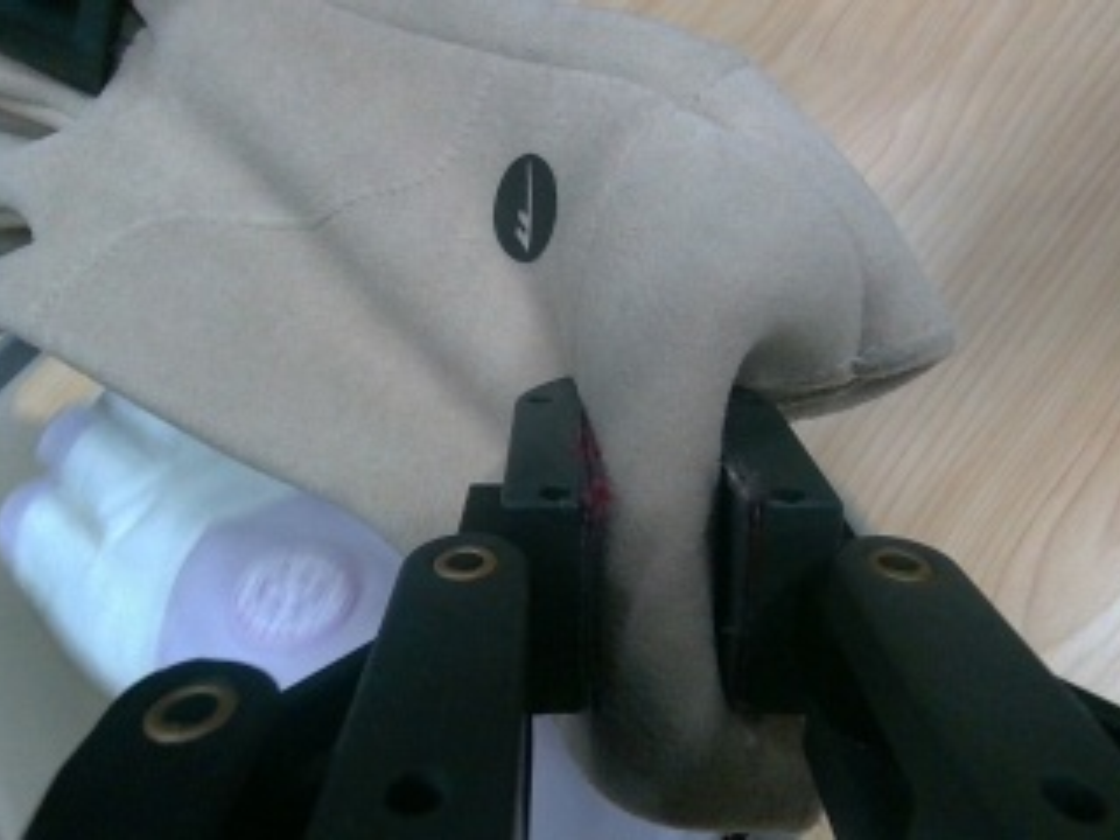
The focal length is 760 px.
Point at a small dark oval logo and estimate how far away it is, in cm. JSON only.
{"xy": [523, 208], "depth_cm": 11.9}
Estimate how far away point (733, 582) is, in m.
0.080
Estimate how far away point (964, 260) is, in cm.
25.3
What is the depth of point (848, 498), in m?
0.231
